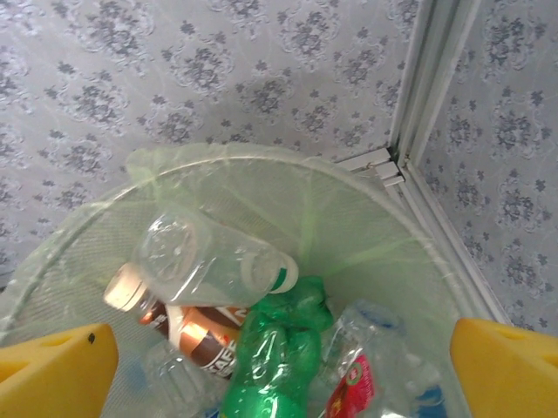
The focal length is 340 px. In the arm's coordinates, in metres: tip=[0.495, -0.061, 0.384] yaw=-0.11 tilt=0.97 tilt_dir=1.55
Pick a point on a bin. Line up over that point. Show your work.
Bin: at (366, 226)
Going straight down, the gripper lands at: (316, 377)
Error right in the image ≈ 0.041 m
Error up in the image ≈ 0.082 m
Image right, in the arm's axes = (cos(yaw), sin(yaw)) = (cos(-0.11), sin(-0.11)) = (0.994, -0.110)
Image up, in the arm's axes = (-sin(yaw), cos(yaw)) = (0.110, 0.994)
Move = error right × image right + error up × image up = 0.041 × (0.994, -0.110) + 0.082 × (0.110, 0.994) = (0.050, 0.077) m
New position = tip + move = (0.495, -0.061) + (0.050, 0.077) = (0.545, 0.016) m
Distance to move = √(0.050² + 0.077²) = 0.092 m
Already lined up (within 0.02 m)? 0.092 ≥ 0.02, so no
